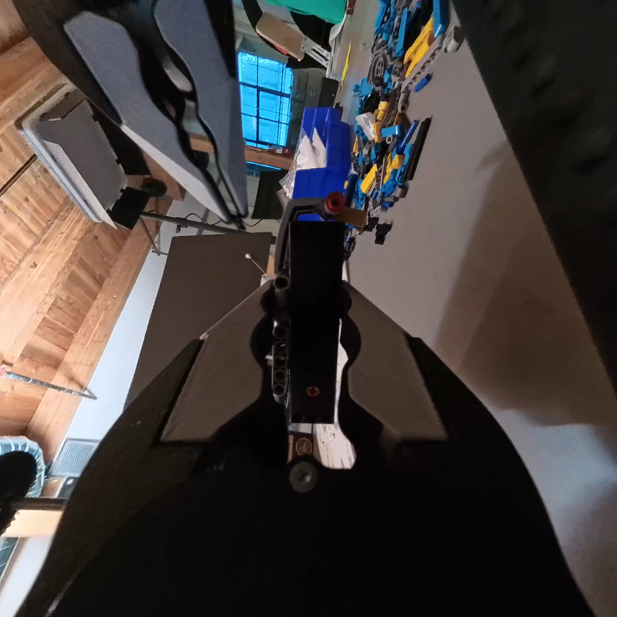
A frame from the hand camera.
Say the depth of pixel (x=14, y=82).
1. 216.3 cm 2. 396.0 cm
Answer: 1. 216.3 cm
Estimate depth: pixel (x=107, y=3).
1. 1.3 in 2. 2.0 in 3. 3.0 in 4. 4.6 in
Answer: 4. 4.6 in
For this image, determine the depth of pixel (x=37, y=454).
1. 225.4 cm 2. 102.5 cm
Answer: 1. 225.4 cm
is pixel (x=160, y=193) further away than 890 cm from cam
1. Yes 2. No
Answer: 2. No
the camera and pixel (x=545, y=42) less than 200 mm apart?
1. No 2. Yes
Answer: 2. Yes
